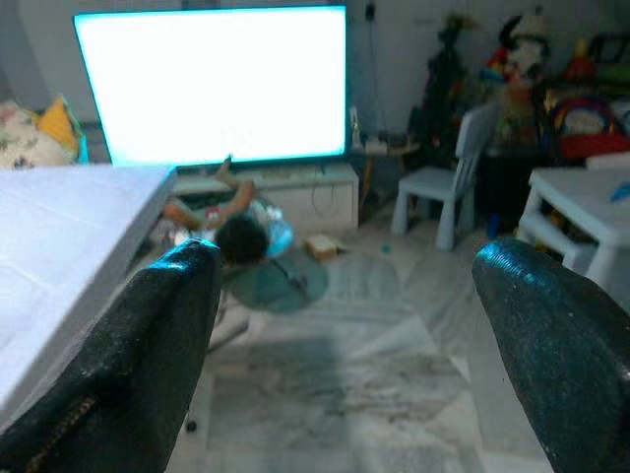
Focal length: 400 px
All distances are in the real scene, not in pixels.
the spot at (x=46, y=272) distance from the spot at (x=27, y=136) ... 43.7 inches
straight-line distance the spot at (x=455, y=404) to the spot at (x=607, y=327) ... 44.3 inches
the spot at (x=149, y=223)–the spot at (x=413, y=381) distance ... 33.6 inches
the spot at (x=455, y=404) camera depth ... 41.1 inches
